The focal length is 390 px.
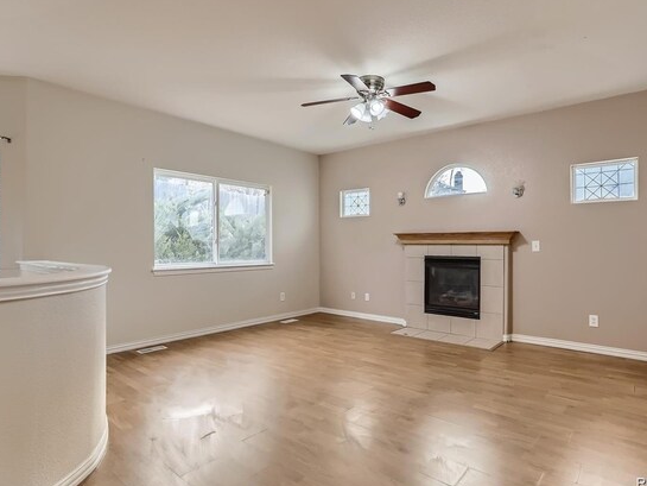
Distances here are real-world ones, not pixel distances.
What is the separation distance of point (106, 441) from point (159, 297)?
2.57m

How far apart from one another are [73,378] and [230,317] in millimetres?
3596

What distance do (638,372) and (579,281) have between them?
3.56ft

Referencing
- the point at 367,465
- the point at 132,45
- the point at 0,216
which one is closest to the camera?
the point at 367,465

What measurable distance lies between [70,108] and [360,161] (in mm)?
3924

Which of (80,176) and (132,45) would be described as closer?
(132,45)

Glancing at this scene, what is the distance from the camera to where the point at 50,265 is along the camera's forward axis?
9.42 ft

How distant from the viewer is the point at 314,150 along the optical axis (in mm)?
6584

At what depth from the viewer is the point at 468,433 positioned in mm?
2463

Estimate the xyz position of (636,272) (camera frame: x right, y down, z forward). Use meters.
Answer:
(3.26, 0.31, 4.00)

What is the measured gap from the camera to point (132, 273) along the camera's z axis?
455cm

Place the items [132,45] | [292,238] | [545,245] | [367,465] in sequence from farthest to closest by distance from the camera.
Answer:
[292,238], [545,245], [132,45], [367,465]

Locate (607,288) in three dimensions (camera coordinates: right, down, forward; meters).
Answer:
(3.07, 0.49, 4.17)

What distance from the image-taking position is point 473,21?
2.70m

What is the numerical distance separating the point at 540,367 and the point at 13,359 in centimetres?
406

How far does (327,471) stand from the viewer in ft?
6.82

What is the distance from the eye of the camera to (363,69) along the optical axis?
346 cm

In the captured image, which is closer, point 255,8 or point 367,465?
point 367,465

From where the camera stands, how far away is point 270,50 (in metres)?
3.14

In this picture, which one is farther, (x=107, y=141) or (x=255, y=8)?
(x=107, y=141)

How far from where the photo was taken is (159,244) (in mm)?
4895

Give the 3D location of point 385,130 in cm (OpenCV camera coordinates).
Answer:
(85, -155, 537)

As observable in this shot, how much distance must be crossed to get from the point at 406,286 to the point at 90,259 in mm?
3981
